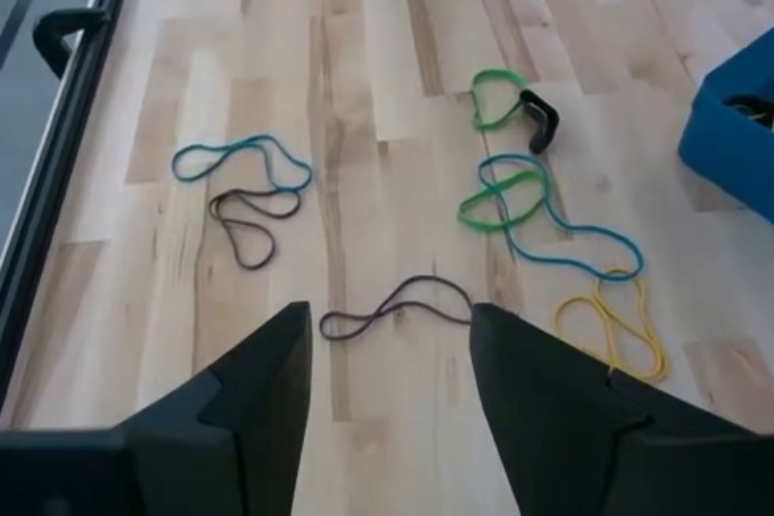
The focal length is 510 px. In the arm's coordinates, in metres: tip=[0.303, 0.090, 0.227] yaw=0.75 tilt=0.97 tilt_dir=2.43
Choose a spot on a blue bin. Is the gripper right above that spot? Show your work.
Blue bin: at (773, 176)
Spot straight below the gripper: (428, 492)
Error right in the image ≈ 0.237 m
Error up in the image ≈ 0.170 m
Image right, in the arm's axes = (cos(yaw), sin(yaw)) = (cos(0.75), sin(0.75)) = (0.732, 0.682)
Image up, in the arm's axes = (-sin(yaw), cos(yaw)) = (-0.682, 0.732)
Move = error right × image right + error up × image up = 0.237 × (0.732, 0.682) + 0.170 × (-0.682, 0.732) = (0.058, 0.286) m
Goal = tip + move = (0.303, 0.090) + (0.058, 0.286) = (0.361, 0.376) m
Length of the move = √(0.058² + 0.286²) = 0.292 m
Lined up (within 0.02 m)? 0.292 ≥ 0.02, so no
